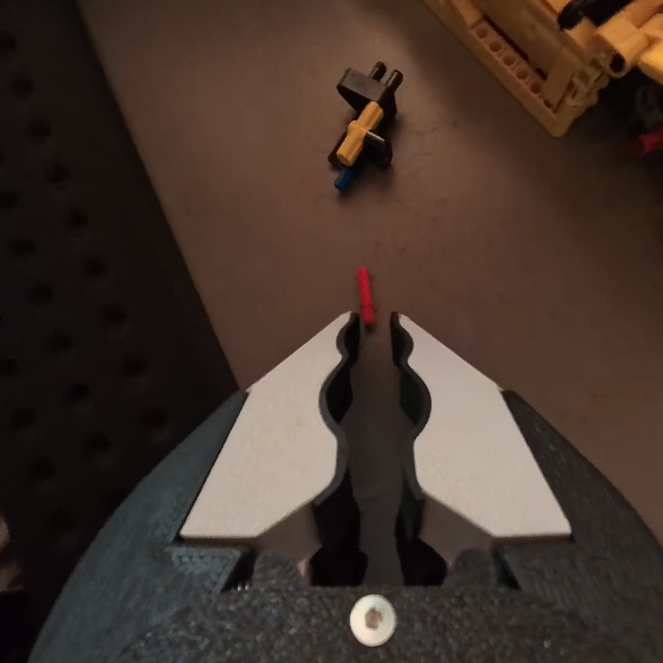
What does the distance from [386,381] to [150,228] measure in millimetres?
118

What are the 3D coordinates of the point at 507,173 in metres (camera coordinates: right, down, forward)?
(0.073, -0.064, 0.152)

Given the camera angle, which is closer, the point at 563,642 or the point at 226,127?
the point at 563,642

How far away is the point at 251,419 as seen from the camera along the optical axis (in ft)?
0.291

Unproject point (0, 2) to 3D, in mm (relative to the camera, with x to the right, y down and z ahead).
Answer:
(-140, -141, 197)

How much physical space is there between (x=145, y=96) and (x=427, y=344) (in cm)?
18.0

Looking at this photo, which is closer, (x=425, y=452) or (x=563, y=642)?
(x=563, y=642)

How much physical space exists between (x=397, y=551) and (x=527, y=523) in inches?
3.92

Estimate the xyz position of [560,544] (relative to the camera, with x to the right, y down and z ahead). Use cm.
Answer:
(3.8, 3.5, 5.6)

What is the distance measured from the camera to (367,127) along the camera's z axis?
0.502 feet

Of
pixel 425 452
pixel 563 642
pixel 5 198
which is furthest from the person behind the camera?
pixel 5 198

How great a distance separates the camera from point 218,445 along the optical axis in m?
0.083

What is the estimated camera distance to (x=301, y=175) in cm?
17.4

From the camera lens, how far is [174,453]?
82mm

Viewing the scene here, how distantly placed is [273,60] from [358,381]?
148 millimetres

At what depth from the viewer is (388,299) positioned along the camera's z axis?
0.157m

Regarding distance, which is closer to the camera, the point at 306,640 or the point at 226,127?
the point at 306,640

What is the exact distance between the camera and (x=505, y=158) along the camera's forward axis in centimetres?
15.3

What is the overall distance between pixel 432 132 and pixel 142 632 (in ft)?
0.587

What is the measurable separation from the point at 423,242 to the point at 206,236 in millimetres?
96

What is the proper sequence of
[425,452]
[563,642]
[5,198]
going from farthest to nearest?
[5,198] > [425,452] > [563,642]

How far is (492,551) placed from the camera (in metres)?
0.057

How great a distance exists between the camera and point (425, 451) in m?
0.075
